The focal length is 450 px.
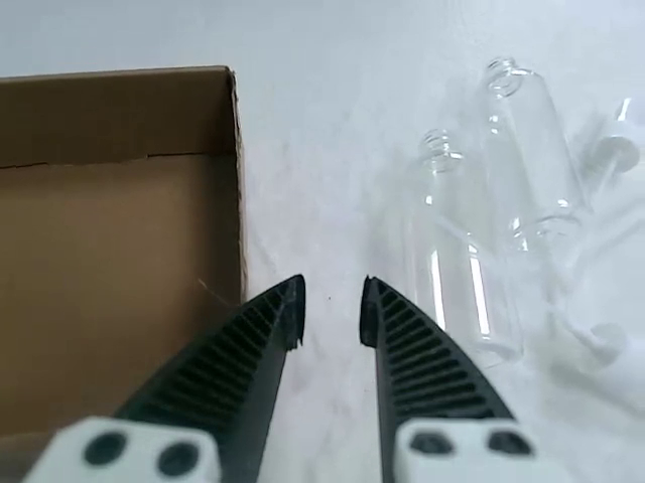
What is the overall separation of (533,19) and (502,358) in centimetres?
29.1

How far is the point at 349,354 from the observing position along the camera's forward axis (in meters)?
0.204

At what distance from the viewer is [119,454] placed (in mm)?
70

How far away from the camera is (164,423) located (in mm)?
81

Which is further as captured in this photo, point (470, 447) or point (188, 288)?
point (188, 288)

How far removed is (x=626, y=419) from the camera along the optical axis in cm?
19.5

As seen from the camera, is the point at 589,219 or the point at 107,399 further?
the point at 589,219

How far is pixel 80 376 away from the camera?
193 mm

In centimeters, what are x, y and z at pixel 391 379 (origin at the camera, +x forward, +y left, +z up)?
(9.4, -1.2, -2.9)

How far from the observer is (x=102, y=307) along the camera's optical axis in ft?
0.692

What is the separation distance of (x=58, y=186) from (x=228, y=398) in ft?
0.685

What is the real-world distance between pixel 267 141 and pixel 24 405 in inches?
7.01

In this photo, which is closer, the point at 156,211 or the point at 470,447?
the point at 470,447

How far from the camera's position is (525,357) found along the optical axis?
20.7 centimetres

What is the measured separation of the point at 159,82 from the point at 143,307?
0.103 m

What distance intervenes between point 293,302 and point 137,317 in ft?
0.361

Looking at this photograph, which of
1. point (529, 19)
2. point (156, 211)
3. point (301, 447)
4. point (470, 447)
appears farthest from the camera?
point (529, 19)

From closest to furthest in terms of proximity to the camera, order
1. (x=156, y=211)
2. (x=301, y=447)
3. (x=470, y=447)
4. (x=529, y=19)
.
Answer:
(x=470, y=447), (x=301, y=447), (x=156, y=211), (x=529, y=19)

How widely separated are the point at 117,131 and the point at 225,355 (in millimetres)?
177

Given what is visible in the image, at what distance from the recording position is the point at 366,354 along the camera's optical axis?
20.4 cm

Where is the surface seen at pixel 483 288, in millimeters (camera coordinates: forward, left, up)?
(226, -76, -23)

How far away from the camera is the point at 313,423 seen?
0.187 m

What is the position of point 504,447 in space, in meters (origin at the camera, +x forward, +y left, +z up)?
(0.072, -0.027, -0.033)
